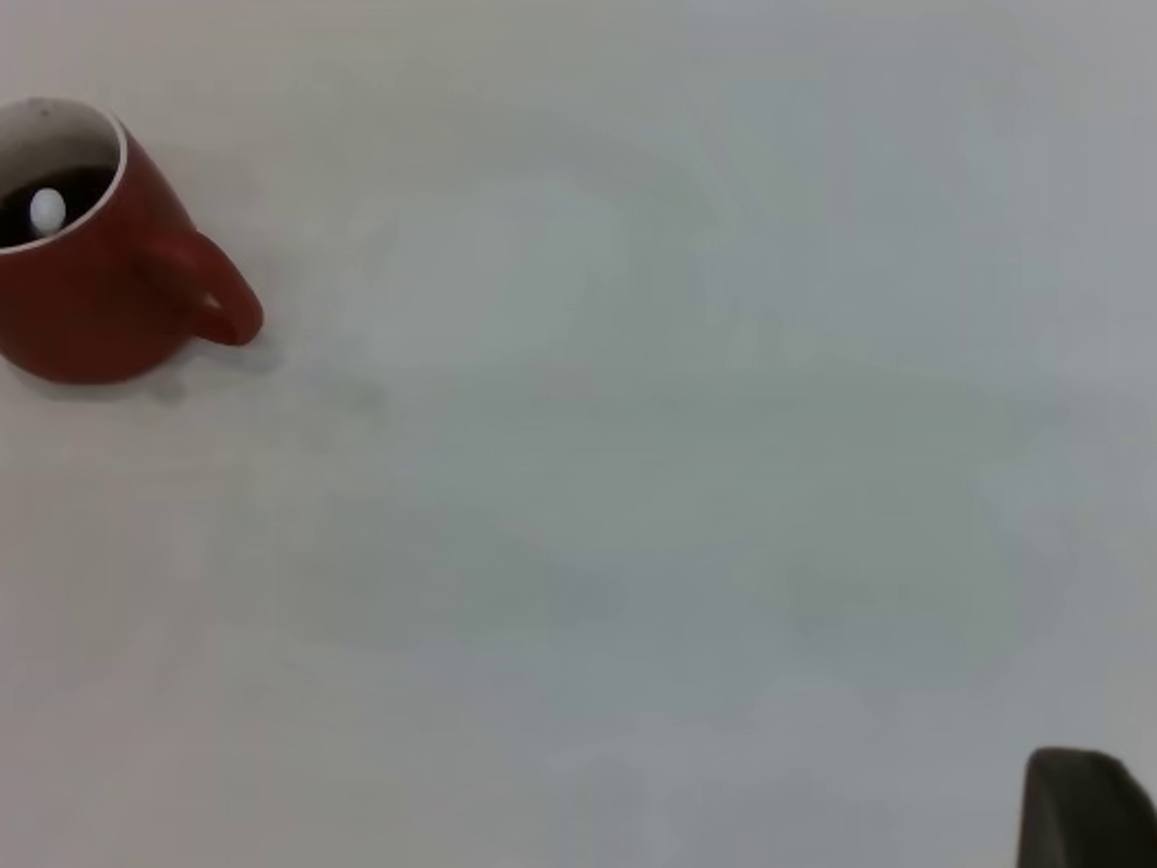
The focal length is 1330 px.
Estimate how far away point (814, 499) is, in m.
0.53
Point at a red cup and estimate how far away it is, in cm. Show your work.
Location: (86, 270)
Edges: (125, 127), (125, 379)
Size in pixels = 379 − 127 = 252 px
Physical size ≈ 10.5 cm
Depth = focal length × physical size / size in pixels = 1330 × 10.5 / 252 = 55.4 cm
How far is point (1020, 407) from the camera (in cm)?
55.5
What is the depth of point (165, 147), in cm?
61.2
